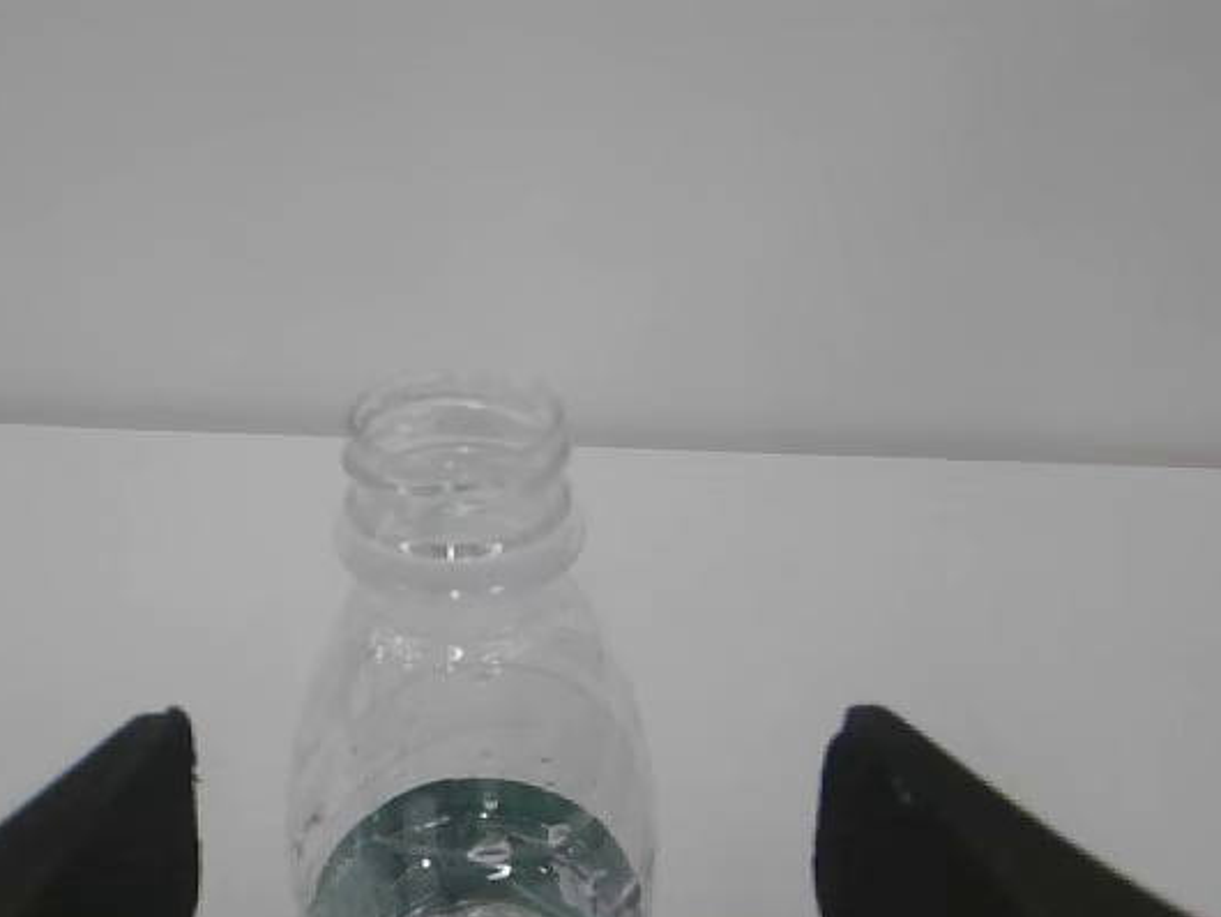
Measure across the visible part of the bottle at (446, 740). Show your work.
Actual size ≈ 10.5 cm
Endpoints: (296, 740), (641, 740)
Size in the image = 641 − 296 = 345 px
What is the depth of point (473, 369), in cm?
51.4
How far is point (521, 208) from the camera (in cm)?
47.0
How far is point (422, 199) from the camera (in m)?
0.471
